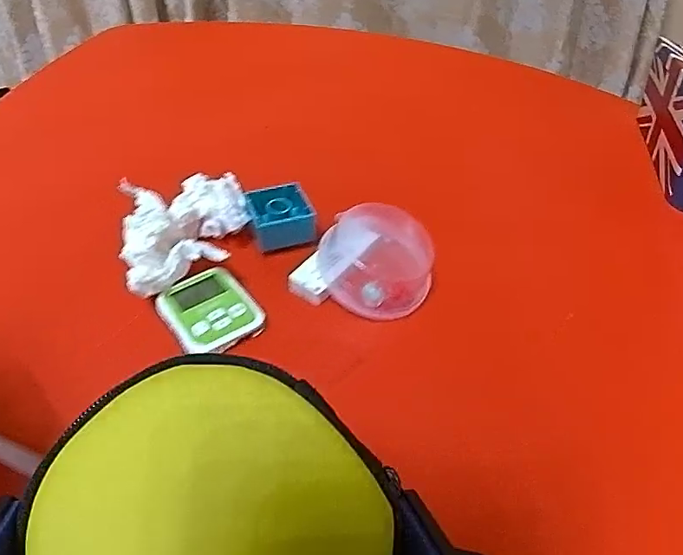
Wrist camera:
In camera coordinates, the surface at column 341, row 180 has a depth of 343 millimetres.
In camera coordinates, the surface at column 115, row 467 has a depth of 88 millimetres.
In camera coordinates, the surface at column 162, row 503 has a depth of 85 millimetres.
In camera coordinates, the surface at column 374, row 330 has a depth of 256 millimetres.
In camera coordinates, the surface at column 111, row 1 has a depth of 1090 millimetres.
